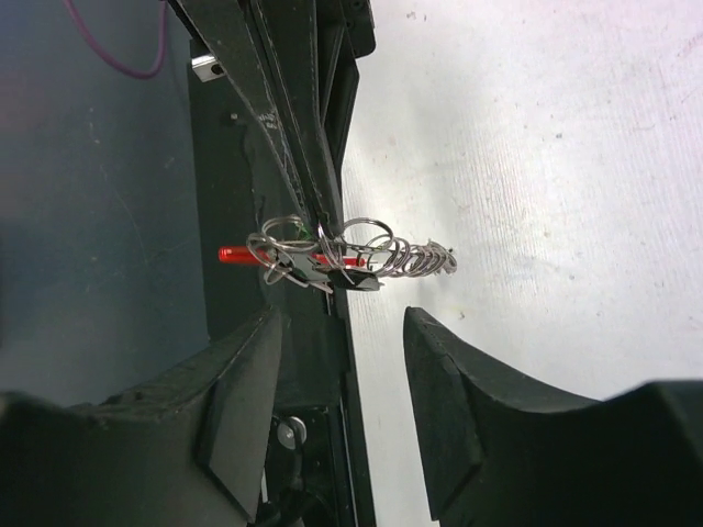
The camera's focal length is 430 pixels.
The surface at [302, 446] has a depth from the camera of 0.409 m.
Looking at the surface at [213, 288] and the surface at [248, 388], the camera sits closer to the surface at [248, 388].
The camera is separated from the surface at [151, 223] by 0.503 m.
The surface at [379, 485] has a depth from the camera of 0.402 m.
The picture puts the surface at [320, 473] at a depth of 0.402 m.
